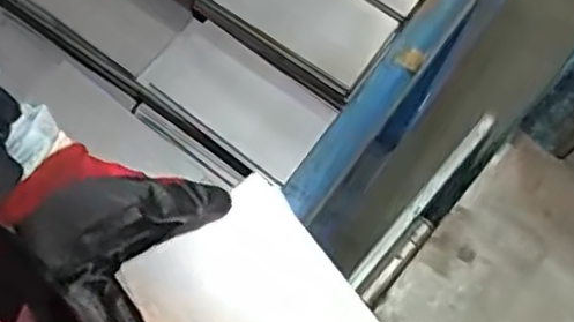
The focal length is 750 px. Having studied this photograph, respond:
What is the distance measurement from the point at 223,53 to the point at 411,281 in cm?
55.3

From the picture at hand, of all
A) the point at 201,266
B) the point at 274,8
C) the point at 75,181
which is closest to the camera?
the point at 75,181

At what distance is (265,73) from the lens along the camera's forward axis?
3.280 ft

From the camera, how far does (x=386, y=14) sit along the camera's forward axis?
3.199 ft

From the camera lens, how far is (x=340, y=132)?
0.67 metres

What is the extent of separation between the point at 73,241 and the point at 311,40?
22.58 inches

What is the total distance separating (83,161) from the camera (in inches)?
18.43

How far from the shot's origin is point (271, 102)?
997 mm

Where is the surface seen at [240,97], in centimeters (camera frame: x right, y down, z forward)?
(-6.2, -8.6, 100.0)

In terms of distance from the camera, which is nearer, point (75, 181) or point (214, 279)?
point (75, 181)

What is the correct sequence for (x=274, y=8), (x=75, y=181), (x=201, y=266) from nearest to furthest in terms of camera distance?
(x=75, y=181) < (x=201, y=266) < (x=274, y=8)

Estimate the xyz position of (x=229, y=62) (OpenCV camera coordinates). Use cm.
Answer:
(-7.8, -13.3, 100.4)

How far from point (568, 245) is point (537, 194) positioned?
42 millimetres

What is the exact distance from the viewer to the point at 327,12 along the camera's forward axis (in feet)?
3.24

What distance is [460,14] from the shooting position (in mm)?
708

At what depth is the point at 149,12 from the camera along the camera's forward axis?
41.63 inches

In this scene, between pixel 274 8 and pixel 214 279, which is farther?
pixel 274 8

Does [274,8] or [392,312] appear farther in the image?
[274,8]

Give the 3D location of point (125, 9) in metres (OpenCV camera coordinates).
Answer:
(-0.233, -0.218, 1.064)

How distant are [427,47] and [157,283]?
0.34m

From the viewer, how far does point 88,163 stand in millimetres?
469

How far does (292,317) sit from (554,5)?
118.4 cm

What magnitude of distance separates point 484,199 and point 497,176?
2.0cm
